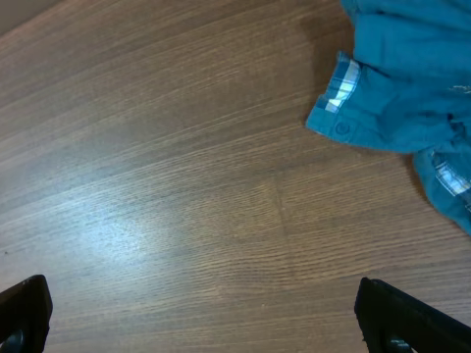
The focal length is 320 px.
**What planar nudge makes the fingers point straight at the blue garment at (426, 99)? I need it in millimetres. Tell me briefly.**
The offset is 165 millimeters to the right and 24 millimeters up.

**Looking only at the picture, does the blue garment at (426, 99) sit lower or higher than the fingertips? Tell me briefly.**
The blue garment at (426, 99) is higher in the picture.

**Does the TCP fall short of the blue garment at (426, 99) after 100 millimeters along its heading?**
yes

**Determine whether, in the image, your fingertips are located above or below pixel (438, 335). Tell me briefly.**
In the image, the fingertips are above pixel (438, 335).

